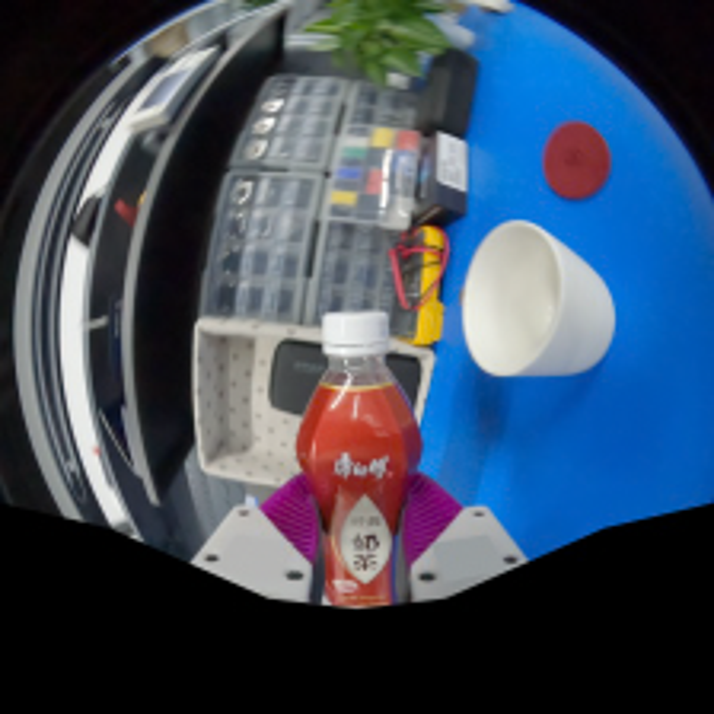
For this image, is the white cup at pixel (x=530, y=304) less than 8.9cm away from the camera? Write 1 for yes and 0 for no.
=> 0
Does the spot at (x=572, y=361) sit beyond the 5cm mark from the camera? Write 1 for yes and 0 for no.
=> 1
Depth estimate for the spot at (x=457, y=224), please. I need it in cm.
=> 35.4cm
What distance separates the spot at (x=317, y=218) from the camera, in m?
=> 0.423m
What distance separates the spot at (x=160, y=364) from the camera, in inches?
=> 15.2in
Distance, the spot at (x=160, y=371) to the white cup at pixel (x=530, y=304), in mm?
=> 514mm
